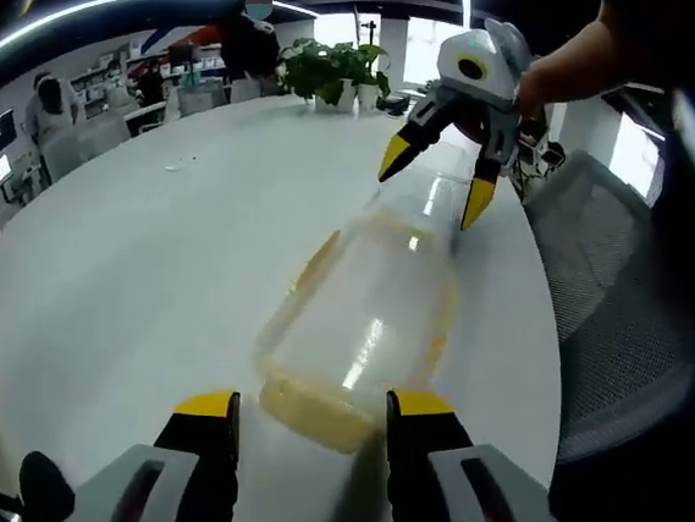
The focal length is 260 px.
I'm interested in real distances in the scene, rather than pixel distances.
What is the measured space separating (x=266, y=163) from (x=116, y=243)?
25.9cm

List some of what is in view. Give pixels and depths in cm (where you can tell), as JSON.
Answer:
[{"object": "white table", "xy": [125, 257], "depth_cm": 19.6}, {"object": "grey mesh chair", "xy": [625, 342]}, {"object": "clear container", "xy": [363, 330]}]

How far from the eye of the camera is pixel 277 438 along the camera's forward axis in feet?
0.365

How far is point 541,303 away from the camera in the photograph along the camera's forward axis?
20.8 centimetres

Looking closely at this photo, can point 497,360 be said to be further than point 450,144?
No

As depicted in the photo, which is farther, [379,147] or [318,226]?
[379,147]

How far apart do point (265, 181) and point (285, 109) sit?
67.6 cm

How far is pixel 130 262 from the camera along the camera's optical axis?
0.192 metres

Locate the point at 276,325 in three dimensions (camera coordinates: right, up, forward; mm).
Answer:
(-48, -44, 167)

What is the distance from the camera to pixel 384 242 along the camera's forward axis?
9.81 inches

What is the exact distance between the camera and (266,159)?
0.395 meters

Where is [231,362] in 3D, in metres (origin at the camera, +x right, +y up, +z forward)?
(-0.072, -0.063, 0.141)

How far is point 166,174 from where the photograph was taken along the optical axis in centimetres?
35.3

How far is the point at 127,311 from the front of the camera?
15.2cm

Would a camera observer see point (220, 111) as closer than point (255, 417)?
No

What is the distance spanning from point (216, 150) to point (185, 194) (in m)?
0.193

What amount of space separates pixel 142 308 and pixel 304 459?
0.548 ft

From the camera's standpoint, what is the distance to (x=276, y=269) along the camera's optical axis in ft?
0.679
